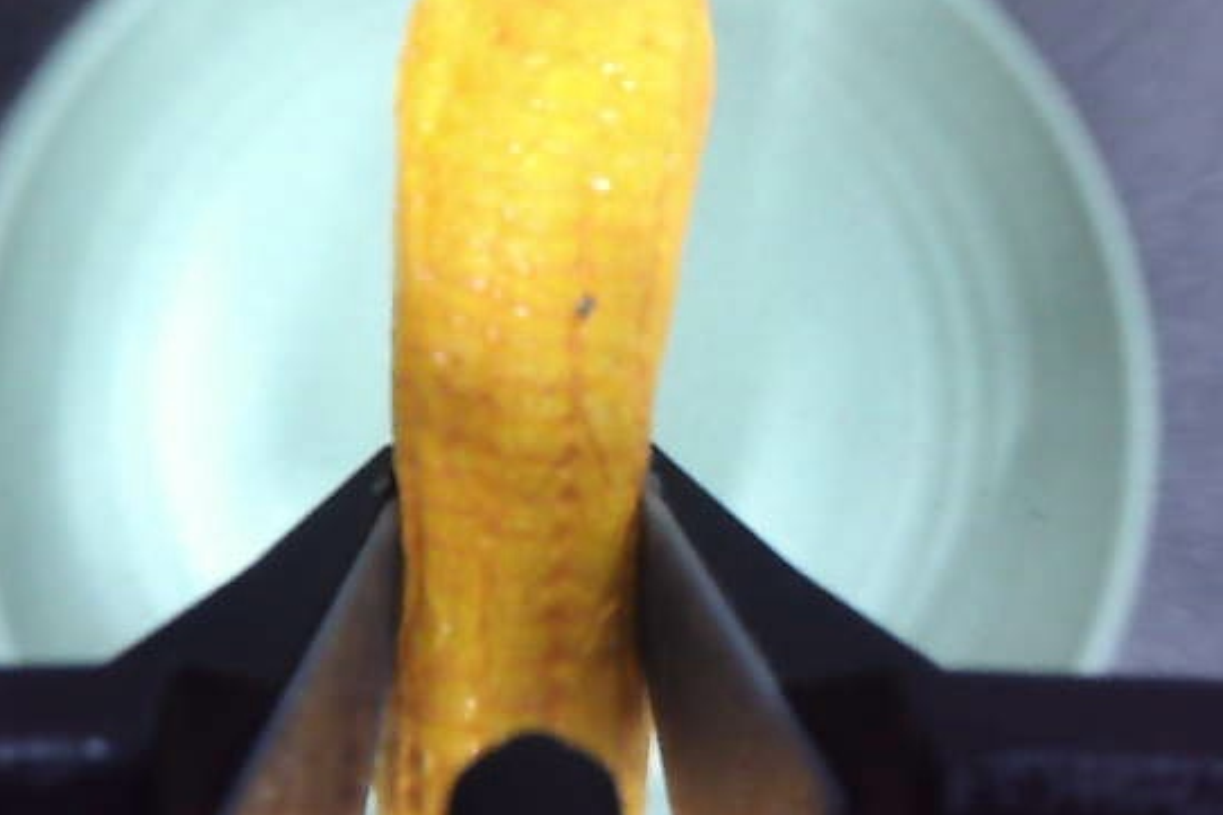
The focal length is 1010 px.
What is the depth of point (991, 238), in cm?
19.2
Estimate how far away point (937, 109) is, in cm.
19.1
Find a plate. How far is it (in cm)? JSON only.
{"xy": [908, 348], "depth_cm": 19.8}
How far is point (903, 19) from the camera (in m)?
0.19
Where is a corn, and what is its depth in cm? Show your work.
Location: (542, 303)
Edges: (394, 364), (658, 372)
Size in the image = sqrt((658 - 394)^2 + (372 - 364)^2) = 264 px
Real size ≈ 2.8 cm
Depth = focal length * real size / size in the image = 1010 * 2.8 / 264 = 10.7 cm
